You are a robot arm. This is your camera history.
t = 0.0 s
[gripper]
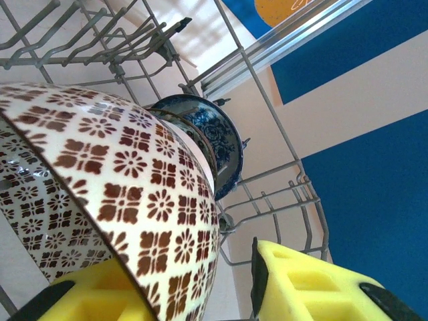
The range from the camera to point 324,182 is 0.406m.
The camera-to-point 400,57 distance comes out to 0.381m.
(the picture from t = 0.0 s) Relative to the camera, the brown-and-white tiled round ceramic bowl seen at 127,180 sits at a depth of 0.056m.
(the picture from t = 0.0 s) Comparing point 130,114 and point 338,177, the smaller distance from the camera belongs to point 130,114.
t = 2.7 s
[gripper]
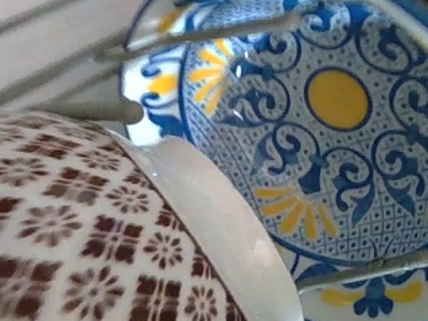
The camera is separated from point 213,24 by 0.171m.
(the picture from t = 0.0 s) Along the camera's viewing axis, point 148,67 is 0.411m out.
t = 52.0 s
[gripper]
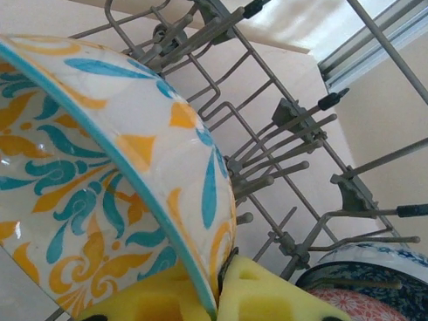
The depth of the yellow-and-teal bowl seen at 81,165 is 0.145m.
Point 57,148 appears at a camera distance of 0.139m.
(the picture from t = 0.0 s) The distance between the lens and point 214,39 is 0.498m.
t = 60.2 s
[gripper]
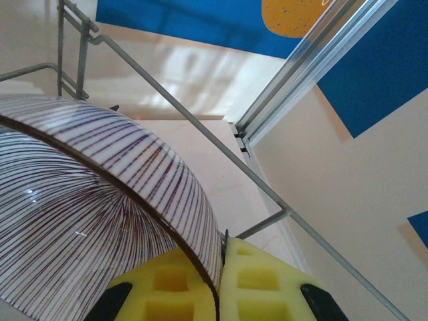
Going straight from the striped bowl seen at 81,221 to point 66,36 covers 0.196m.
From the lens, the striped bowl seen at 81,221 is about 0.126m away.
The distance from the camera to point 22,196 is 0.111m.
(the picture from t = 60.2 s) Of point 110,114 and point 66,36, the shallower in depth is point 110,114.
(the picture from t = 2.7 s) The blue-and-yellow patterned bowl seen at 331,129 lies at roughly 0.190m from the camera.
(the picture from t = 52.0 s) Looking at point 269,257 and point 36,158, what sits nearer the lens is point 36,158.
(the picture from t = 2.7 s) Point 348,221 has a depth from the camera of 0.191m.
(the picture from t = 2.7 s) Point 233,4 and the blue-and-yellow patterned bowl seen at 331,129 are 0.058m apart.
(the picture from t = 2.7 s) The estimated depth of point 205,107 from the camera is 0.199m.
